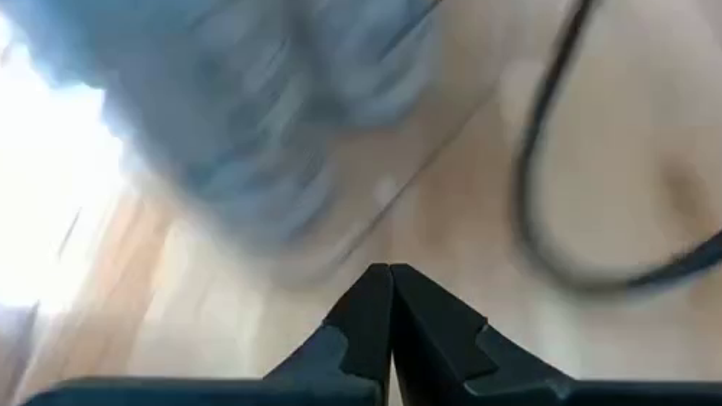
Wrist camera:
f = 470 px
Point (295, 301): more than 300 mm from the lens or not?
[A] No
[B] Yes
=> [A] No
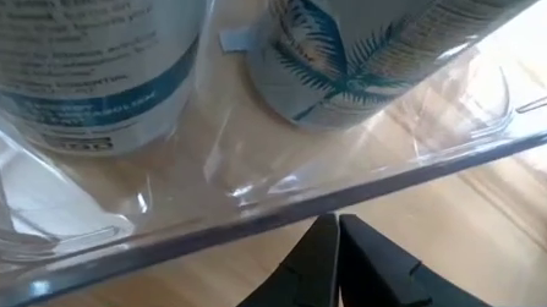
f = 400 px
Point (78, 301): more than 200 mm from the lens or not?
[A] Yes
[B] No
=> [B] No
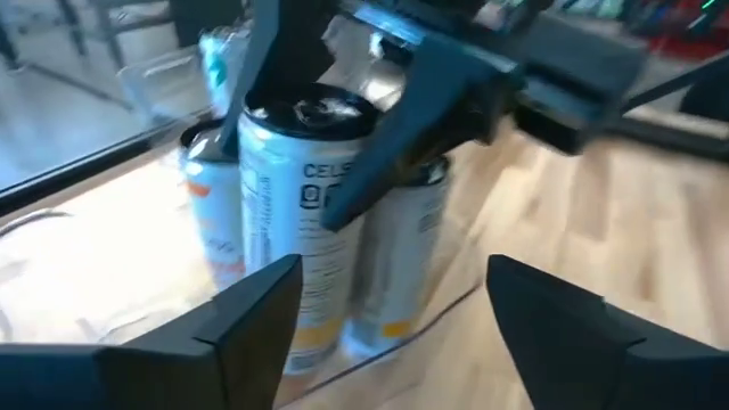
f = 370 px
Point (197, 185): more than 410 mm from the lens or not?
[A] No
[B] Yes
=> [A] No
